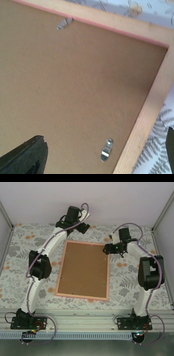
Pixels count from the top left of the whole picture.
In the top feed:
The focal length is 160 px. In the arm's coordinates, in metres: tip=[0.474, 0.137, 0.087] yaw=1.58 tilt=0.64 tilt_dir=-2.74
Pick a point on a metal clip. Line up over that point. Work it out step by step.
Metal clip: pixel (107, 149)
Where the gripper would land: (126, 130)
Error right in the image ≈ -0.021 m
Error up in the image ≈ -0.022 m
Image right, in the arm's axes = (cos(yaw), sin(yaw)) = (cos(1.58), sin(1.58)) = (-0.009, 1.000)
Image up, in the arm's axes = (-sin(yaw), cos(yaw)) = (-1.000, -0.009)
Move = error right × image right + error up × image up = -0.021 × (-0.009, 1.000) + (-0.022) × (-1.000, -0.009) = (0.022, -0.021) m
New position = tip + move = (0.474, 0.137) + (0.022, -0.021) = (0.496, 0.116) m
Length of the move = √(0.022² + (-0.021)²) = 0.030 m
Lined up before the move (within 0.02 m)? 0.030 ≥ 0.02, so no
